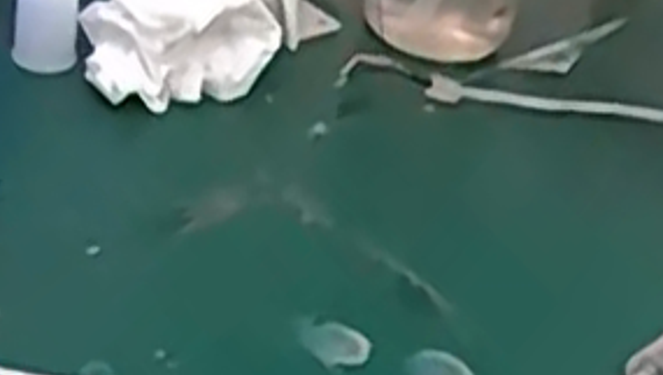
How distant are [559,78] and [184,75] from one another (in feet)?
0.65

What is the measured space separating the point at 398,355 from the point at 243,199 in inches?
3.87

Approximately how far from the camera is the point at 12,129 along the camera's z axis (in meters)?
0.58

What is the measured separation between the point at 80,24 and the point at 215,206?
4.69 inches

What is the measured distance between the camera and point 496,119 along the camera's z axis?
644 mm

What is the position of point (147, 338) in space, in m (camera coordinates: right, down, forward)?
(-0.064, 0.053, 0.470)

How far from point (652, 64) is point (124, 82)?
0.924 ft

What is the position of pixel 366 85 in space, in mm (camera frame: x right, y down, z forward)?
(15, -46, 617)

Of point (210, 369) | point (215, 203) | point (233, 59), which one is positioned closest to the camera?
point (210, 369)

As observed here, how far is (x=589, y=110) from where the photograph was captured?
0.65 meters

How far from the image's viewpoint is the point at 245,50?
603 millimetres

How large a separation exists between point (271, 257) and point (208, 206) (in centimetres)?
3.9

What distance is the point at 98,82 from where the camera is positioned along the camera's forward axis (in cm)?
58.4

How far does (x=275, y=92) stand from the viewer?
2.013ft

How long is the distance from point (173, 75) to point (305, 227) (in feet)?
0.34

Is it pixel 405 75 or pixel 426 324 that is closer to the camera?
pixel 426 324

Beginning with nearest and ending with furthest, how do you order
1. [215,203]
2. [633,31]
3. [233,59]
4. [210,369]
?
1. [210,369]
2. [215,203]
3. [233,59]
4. [633,31]

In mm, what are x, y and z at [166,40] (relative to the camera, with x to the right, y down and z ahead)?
(-72, -64, 588)

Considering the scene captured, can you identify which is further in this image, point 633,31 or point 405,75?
point 633,31

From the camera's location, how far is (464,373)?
49.1cm

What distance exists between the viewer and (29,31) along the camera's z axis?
23.51 inches

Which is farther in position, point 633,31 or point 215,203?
point 633,31

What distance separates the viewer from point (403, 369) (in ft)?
1.60
